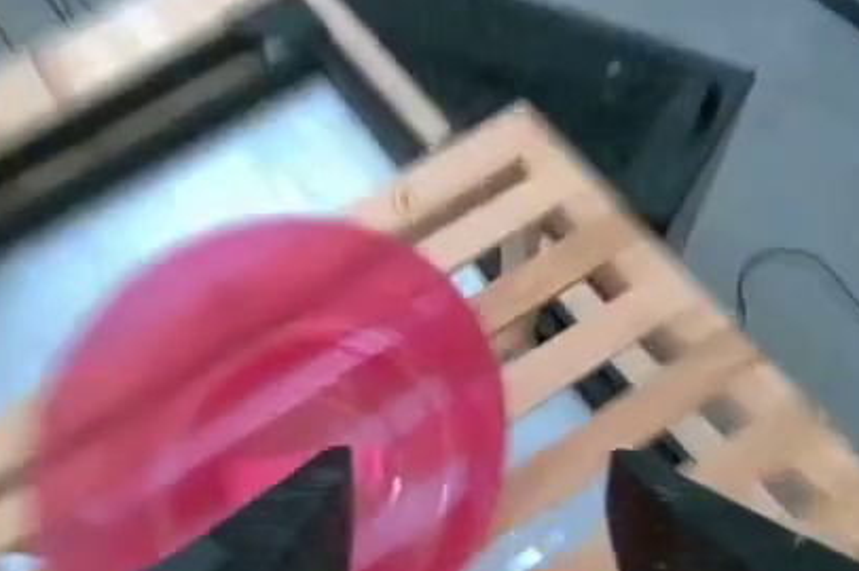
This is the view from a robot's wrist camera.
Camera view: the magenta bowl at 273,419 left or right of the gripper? Left.
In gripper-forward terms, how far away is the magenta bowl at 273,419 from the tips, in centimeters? 9 cm.
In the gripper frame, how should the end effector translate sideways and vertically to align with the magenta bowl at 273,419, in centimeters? Left by 6 cm, then down by 3 cm.
